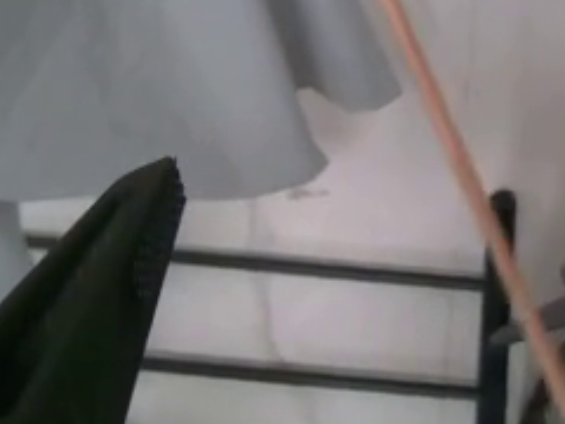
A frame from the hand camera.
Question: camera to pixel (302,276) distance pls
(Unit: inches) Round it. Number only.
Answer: 42

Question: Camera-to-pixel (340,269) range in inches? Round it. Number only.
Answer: 42

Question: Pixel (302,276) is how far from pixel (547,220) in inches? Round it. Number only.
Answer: 14

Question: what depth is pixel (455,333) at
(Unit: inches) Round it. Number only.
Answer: 40

